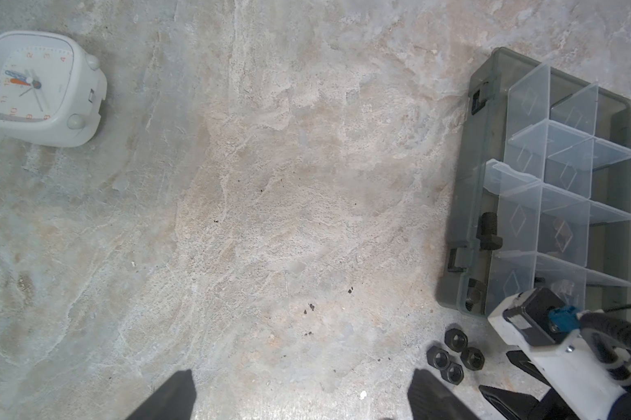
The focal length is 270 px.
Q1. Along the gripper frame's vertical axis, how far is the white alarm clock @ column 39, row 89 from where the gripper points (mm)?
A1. 81 mm up

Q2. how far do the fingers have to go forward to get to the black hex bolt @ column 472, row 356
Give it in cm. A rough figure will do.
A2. 15 cm

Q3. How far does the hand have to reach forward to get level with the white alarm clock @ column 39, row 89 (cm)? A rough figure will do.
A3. 22 cm

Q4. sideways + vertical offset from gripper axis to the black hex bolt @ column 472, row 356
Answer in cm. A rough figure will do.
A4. 20 cm to the right, then 18 cm down

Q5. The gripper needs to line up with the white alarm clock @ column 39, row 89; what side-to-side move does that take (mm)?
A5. 239 mm to the left

